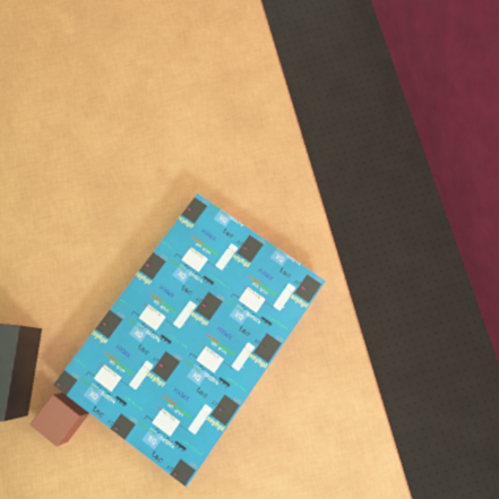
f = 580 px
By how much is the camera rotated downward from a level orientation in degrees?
79
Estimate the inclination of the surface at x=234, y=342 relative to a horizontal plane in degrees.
0
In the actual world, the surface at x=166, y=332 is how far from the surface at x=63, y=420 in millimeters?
120
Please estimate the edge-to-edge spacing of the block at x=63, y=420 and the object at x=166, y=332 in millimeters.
7
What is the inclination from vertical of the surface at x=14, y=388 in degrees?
2
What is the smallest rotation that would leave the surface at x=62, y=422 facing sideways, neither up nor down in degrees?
90
